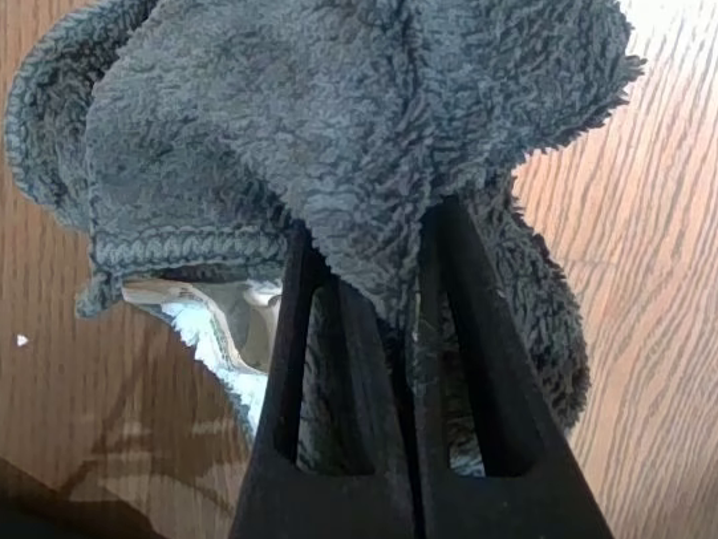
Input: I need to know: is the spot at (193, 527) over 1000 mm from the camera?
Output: no
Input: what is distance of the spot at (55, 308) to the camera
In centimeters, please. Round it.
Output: 51 cm
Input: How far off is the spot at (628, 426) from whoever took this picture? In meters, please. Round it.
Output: 0.57 m
